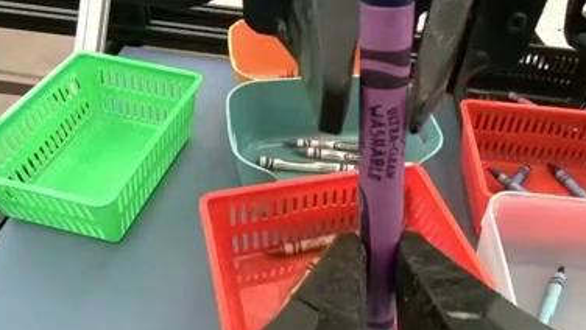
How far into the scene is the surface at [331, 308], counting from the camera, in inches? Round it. Roughly 3 inches from the viewpoint.
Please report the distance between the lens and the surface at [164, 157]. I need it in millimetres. Around 390 millimetres.
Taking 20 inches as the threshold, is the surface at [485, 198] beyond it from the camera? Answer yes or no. No
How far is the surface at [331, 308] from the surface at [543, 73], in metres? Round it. About 0.51 metres, straight-line.
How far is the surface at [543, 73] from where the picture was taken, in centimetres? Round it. Roughly 50 centimetres from the viewpoint.
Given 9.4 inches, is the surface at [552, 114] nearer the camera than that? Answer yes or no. No
